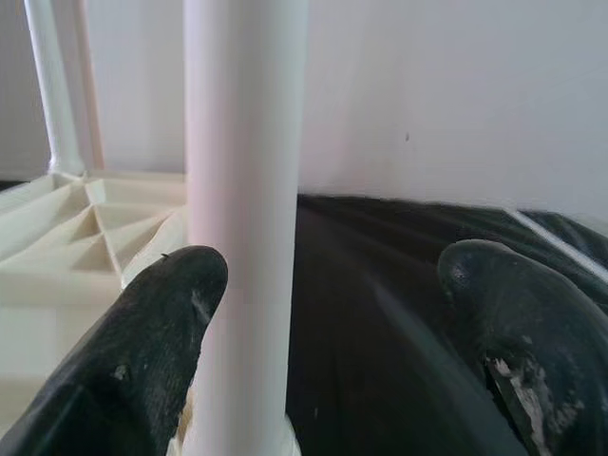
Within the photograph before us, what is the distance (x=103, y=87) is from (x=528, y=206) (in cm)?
73.6

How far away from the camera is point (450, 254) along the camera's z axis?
9.3 centimetres

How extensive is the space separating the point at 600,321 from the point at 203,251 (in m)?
0.079

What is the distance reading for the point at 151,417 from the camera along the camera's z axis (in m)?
0.062

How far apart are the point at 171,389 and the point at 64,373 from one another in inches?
0.67

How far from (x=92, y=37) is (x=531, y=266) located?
686 millimetres

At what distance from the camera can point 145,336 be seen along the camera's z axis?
6.3 centimetres

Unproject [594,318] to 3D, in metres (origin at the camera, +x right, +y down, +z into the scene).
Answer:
(0.048, 0.016, 0.063)

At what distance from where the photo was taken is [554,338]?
0.207ft

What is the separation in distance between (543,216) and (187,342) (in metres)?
0.745

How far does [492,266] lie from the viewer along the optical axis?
83 millimetres

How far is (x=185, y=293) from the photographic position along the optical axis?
0.252 ft

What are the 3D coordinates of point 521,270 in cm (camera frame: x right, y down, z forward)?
(4.4, 1.0, 7.7)

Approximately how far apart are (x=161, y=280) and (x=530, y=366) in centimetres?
6.9

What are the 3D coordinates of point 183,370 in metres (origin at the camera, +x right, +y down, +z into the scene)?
(-0.022, 0.027, 0.070)

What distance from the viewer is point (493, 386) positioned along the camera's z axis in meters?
0.077

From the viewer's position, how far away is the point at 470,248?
0.300 feet

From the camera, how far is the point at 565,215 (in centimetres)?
67.4
